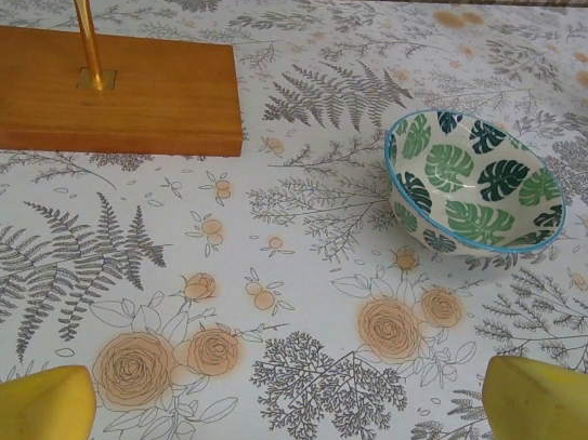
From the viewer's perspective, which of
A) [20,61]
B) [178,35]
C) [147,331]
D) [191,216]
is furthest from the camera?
[178,35]

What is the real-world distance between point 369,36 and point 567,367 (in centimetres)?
36.8

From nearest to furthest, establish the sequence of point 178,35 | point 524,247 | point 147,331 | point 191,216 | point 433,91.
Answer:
1. point 147,331
2. point 524,247
3. point 191,216
4. point 178,35
5. point 433,91

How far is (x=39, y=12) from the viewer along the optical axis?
37.7 centimetres

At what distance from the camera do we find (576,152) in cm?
41.2

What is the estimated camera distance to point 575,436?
6.7cm

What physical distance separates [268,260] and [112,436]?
128 mm

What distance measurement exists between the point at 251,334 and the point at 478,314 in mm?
150

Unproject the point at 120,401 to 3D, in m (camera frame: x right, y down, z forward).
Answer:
(-0.086, 0.090, 0.203)

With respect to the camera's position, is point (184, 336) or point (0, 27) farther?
point (0, 27)

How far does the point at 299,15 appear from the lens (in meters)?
0.47

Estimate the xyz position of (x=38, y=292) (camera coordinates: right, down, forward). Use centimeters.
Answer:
(-14.1, 4.0, 22.6)

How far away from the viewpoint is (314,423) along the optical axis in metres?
0.22

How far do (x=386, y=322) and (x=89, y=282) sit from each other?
177 millimetres

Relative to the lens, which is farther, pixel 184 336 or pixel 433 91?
pixel 433 91

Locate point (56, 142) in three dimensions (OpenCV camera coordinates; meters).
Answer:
(-0.162, -0.053, 0.281)

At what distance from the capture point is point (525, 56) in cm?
51.2

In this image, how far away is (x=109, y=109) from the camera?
297mm

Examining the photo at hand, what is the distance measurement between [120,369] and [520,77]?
49.6cm

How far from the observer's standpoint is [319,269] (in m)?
0.27

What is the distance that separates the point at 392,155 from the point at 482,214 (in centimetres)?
8.9

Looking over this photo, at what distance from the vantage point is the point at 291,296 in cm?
25.7

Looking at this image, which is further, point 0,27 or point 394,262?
point 0,27
